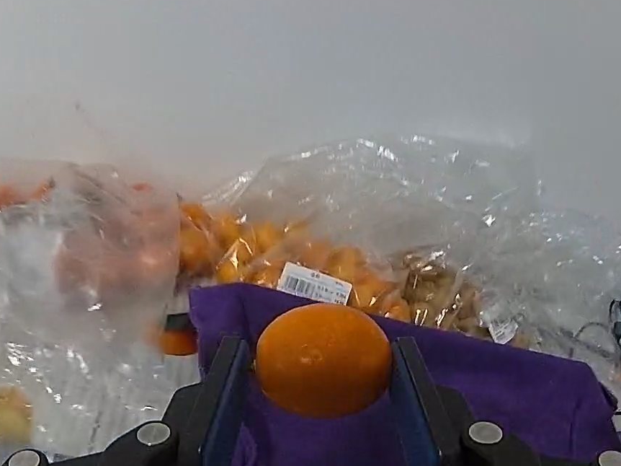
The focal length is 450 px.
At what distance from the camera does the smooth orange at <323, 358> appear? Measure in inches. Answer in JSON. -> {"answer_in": 4.2}
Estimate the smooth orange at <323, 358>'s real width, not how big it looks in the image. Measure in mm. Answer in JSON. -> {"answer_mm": 35}
